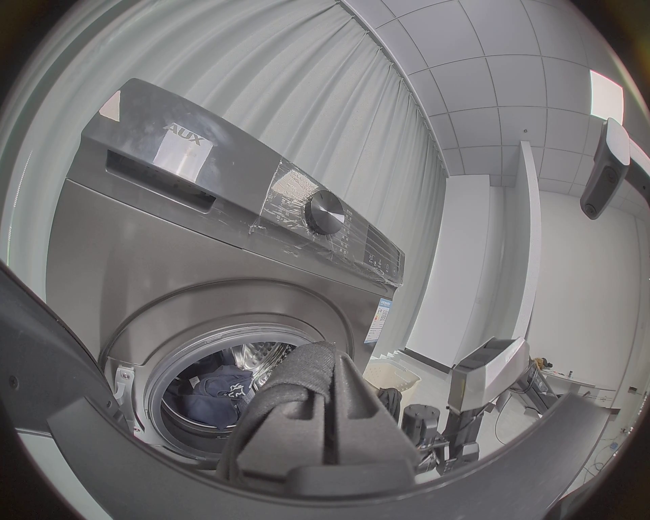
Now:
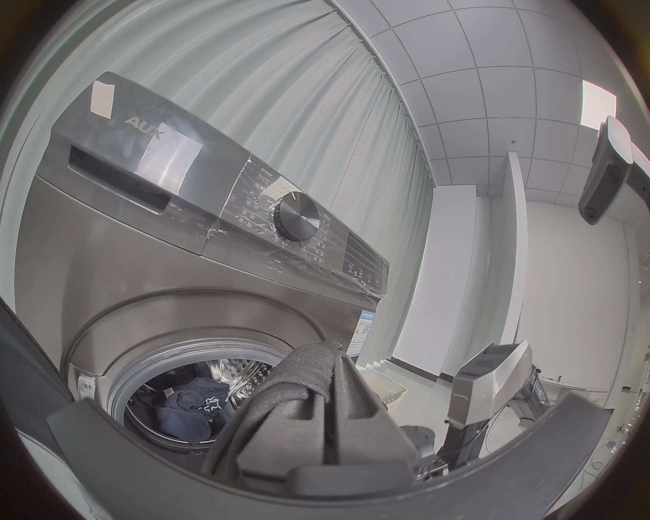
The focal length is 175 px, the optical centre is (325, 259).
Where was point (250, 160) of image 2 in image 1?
[281, 163]
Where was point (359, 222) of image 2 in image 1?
[373, 214]
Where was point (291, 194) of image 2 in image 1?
[320, 193]
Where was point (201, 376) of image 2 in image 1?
[226, 364]
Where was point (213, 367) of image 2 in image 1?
[237, 355]
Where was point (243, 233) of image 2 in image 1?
[280, 228]
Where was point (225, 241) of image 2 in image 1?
[264, 236]
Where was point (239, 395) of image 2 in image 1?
[260, 382]
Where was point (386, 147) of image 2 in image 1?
[397, 138]
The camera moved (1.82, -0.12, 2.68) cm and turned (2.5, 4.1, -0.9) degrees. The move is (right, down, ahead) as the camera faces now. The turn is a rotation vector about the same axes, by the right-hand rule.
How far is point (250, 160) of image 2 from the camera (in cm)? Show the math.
Match in image 1: (281, 163)
Lens distortion: too large to triangulate
Depth by eye ≈ 17.1 cm
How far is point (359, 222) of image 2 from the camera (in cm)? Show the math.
Match in image 1: (373, 214)
Lens distortion: small
With the camera's turn undone = (373, 214) rotated by (-2.5, -4.1, 0.9) degrees = (360, 223)
Disparity in x = 360 − 359 = 1 px, too small to triangulate
Depth by eye ≈ 124.2 cm
